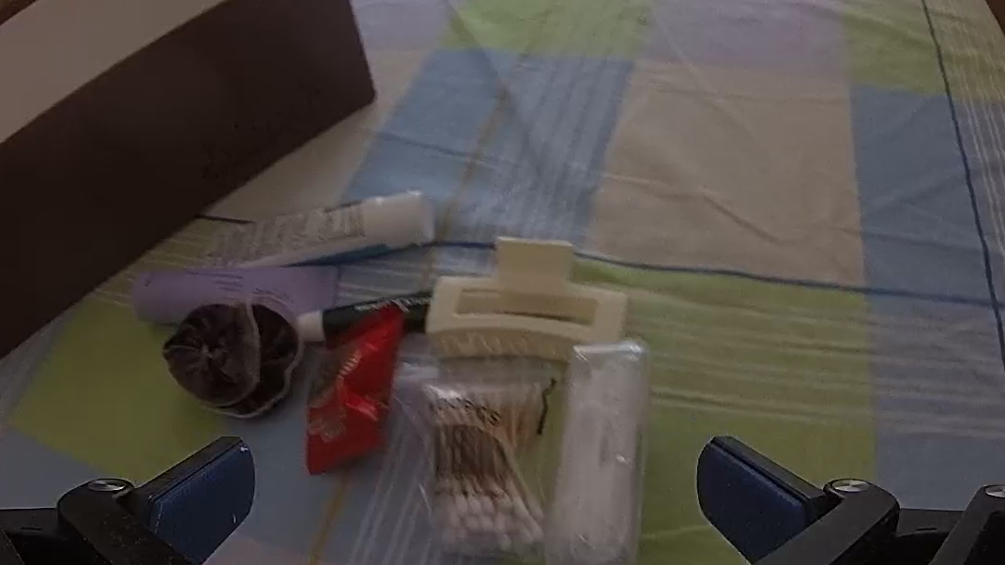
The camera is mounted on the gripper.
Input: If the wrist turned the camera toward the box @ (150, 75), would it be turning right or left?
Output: left
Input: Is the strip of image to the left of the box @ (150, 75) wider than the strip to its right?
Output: no
